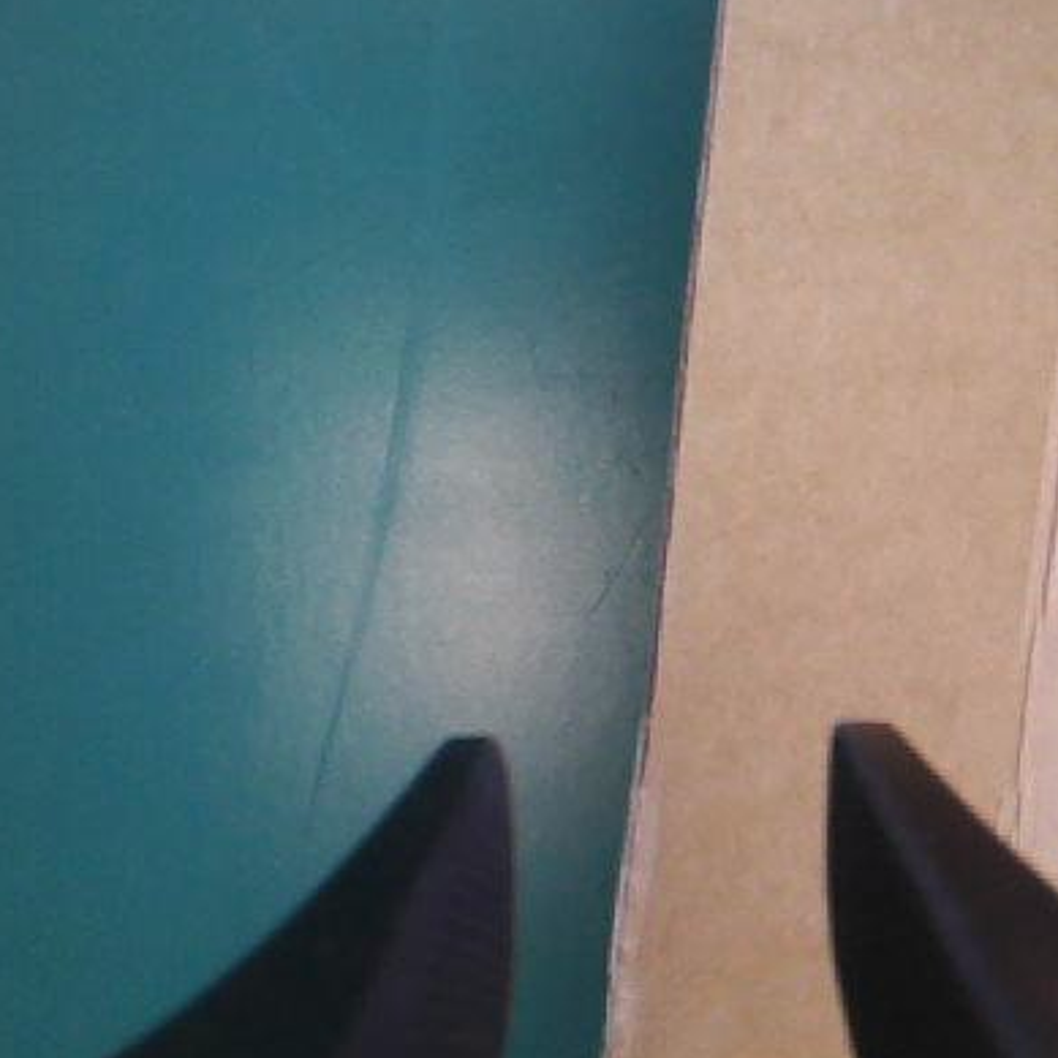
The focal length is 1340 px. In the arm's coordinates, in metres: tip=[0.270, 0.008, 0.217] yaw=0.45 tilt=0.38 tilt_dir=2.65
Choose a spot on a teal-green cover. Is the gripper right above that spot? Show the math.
Teal-green cover: pixel (246, 229)
Where the gripper would land: (799, 647)
Gap right in the image ≈ -0.129 m
Gap up in the image ≈ 0.079 m
Image right, in the arm's axes = (cos(yaw), sin(yaw)) = (cos(0.45), sin(0.45)) = (0.900, 0.435)
Image up, in the arm's axes = (-sin(yaw), cos(yaw)) = (-0.435, 0.900)
Move = gap right × image right + gap up × image up = -0.129 × (0.900, 0.435) + 0.079 × (-0.435, 0.900) = (-0.150, 0.015) m
Goal = tip + move = (0.270, 0.008) + (-0.150, 0.015) = (0.120, 0.023) m
Distance to move = √((-0.150)² + 0.015²) = 0.151 m
Lined up (within 0.02 m)? 0.151 ≥ 0.02, so no
